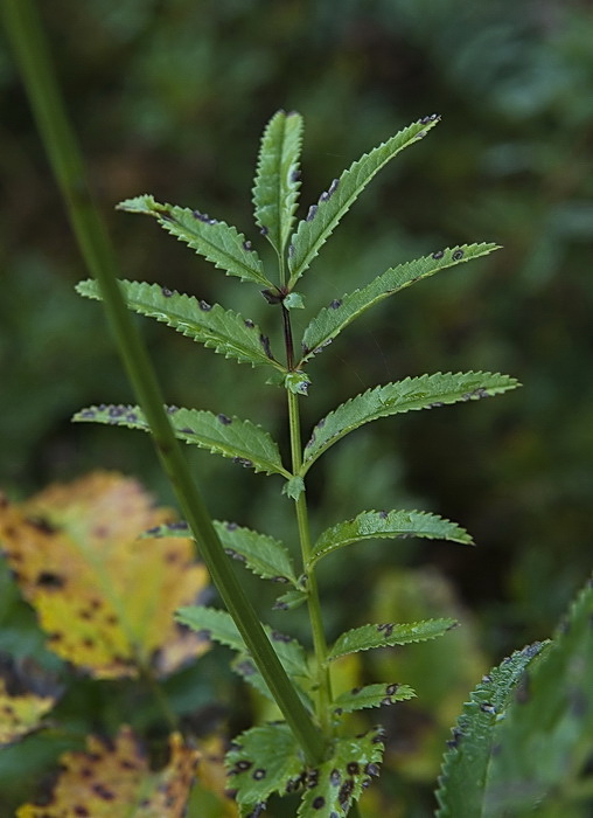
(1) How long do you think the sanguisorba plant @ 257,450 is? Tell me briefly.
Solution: Around 6.3 in, longest side.
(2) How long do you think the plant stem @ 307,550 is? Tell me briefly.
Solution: Around 3.9 in, longest side.
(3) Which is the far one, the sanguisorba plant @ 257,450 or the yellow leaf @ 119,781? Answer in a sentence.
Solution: The yellow leaf lies farther out.
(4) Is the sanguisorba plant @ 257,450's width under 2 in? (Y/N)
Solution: N
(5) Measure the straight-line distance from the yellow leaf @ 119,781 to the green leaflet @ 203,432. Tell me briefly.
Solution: About 5.0 in apart.
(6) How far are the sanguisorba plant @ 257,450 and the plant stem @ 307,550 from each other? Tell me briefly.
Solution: Close to 1.0 in.
